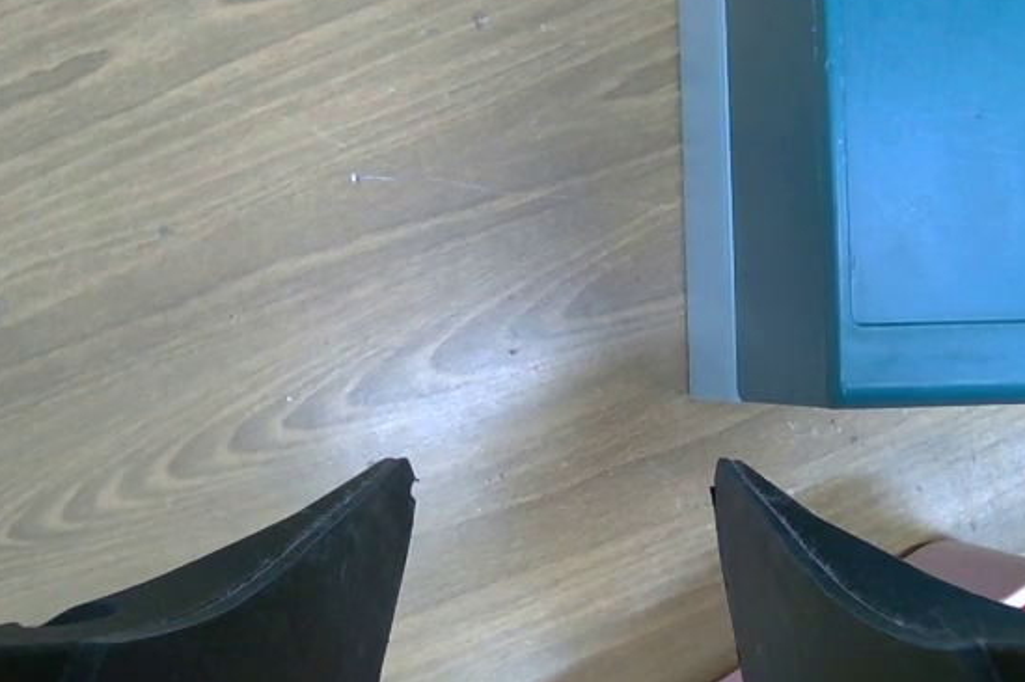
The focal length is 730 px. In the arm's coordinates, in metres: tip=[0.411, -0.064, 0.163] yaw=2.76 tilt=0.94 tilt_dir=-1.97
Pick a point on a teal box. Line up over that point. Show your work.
Teal box: pixel (934, 114)
Going straight down, the gripper lands at: (565, 452)
Offset right in the picture ~ 0.071 m
Offset up in the picture ~ 0.067 m
Picture right, in the arm's axes = (cos(yaw), sin(yaw)) = (cos(2.76), sin(2.76)) = (-0.928, 0.372)
Picture up, in the arm's axes = (-sin(yaw), cos(yaw)) = (-0.372, -0.928)
Move = offset right * picture right + offset up * picture up = 0.071 * (-0.928, 0.372) + 0.067 * (-0.372, -0.928) = (-0.091, -0.036) m
Goal = tip + move = (0.411, -0.064) + (-0.091, -0.036) = (0.320, -0.100) m
Distance to move = sqrt((-0.091)**2 + (-0.036)**2) = 0.098 m
Lined up before the move (within 0.02 m)? 0.098 >= 0.02, so no
